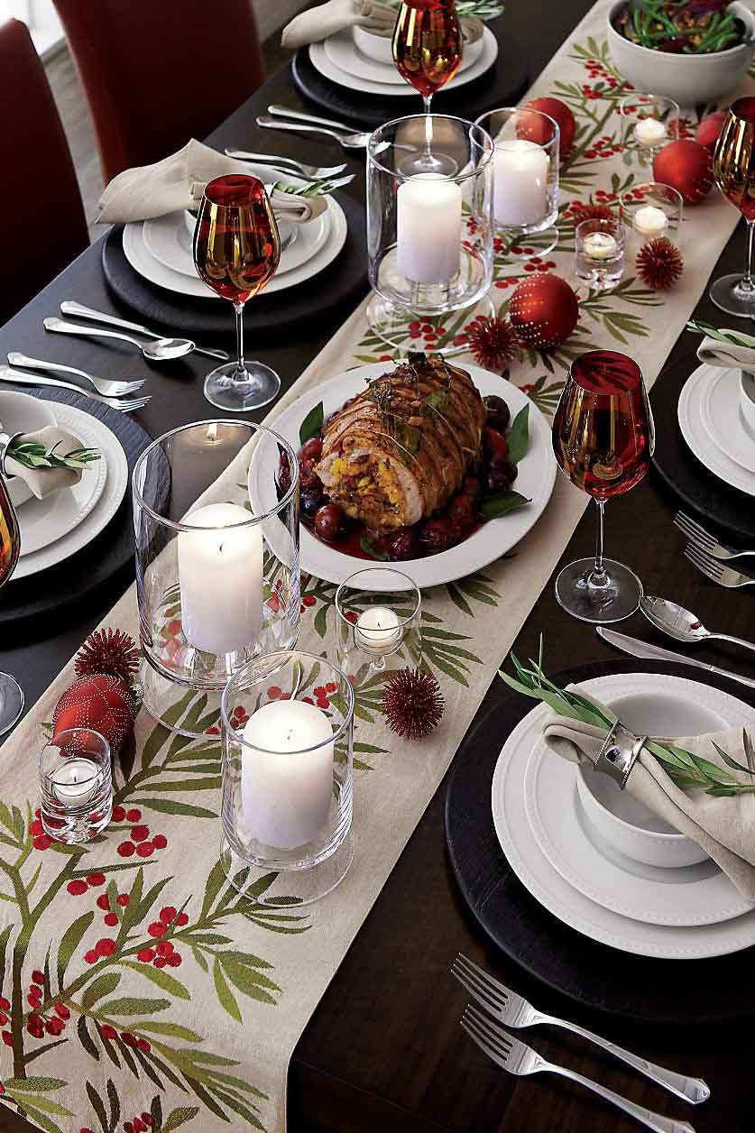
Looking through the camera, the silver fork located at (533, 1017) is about 144.0 centimeters away.
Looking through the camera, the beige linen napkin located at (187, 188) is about 218.2 centimeters away.
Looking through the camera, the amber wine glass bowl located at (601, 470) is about 166.4 centimeters away.
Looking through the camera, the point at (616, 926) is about 147.1 centimeters away.
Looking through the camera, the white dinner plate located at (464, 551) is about 178.3 centimeters away.
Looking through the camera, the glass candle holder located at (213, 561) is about 161.4 centimeters away.
